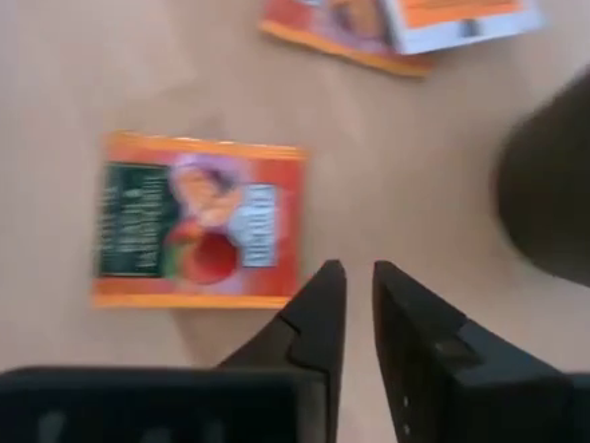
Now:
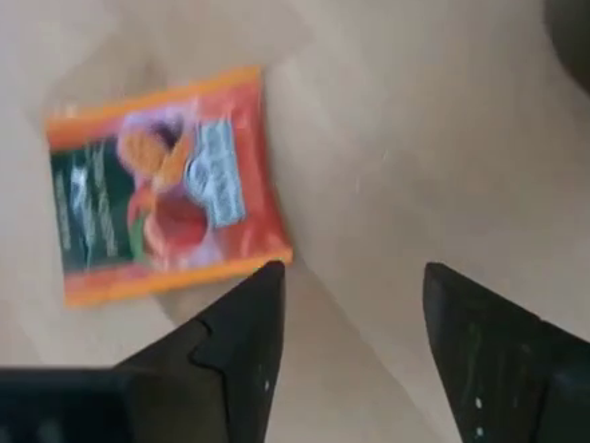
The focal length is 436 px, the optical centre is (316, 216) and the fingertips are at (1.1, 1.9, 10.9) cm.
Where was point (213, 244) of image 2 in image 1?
[239, 279]
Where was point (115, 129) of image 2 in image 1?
[176, 161]
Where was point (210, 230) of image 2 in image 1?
[239, 268]
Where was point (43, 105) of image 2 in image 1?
[109, 117]
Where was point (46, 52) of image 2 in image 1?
[124, 74]
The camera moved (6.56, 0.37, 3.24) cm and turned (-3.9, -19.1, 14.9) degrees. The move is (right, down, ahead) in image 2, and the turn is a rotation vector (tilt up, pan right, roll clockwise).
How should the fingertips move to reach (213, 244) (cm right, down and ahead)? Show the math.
Match in image 1: (239, 279)
Lens distortion: small
Without the rotation = (239, 279) rotated by (3.9, 19.1, -14.9) degrees = (399, 248)
Shift in x = 399 − 213 = 186 px
Pixels from centre = 399 − 316 = 83 px
Depth = (focal length × move right − pixels from centre × move ahead) ÷ shift = (436 × 6.56 − 83 × 3.24) ÷ 186 = (2860.16 − 268.92) ÷ 186 = 2591.24 ÷ 186 = 13.9 cm
Right of the camera = (x − centre x) × depth ÷ focal length = (213 − 316) × 13.9 ÷ 436 = -3.3 cm
Down from the camera = (y − centre y) × depth ÷ focal length = (244 − 216) × 13.9 ÷ 436 = 0.9 cm
From the fingertips = (right, down, depth) − fingertips = (-3.3, 0.9, 13.9) − (1.1, 1.9, 10.9) = (-4.4, -1.0, 3.0) cm
Would the fingertips close on that exact spot? no
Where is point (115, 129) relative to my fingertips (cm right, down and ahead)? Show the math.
Match in image 1: (176, 161)
Lens distortion: small
Without the rotation = (176, 161) rotated by (3.9, 19.1, -14.9) degrees = (311, 152)
Shift in x = 311 − 115 = 196 px
Pixels from centre = 311 − 316 = -5 px
Depth = (focal length × move right − pixels from centre × move ahead) ÷ shift = (436 × 6.56 − (-5) × 3.24) ÷ 196 = (2860.16 − (-16.2)) ÷ 196 = 2876.36 ÷ 196 = 14.7 cm
Right of the camera = (x − centre x) × depth ÷ focal length = (115 − 316) × 14.7 ÷ 436 = -6.8 cm
Down from the camera = (y − centre y) × depth ÷ focal length = (129 − 216) × 14.7 ÷ 436 = -2.9 cm
From the fingertips = (right, down, depth) − fingertips = (-6.8, -2.9, 14.7) − (1.1, 1.9, 10.9) = (-7.9, -4.8, 3.8) cm
Would the fingertips close on that exact spot? no
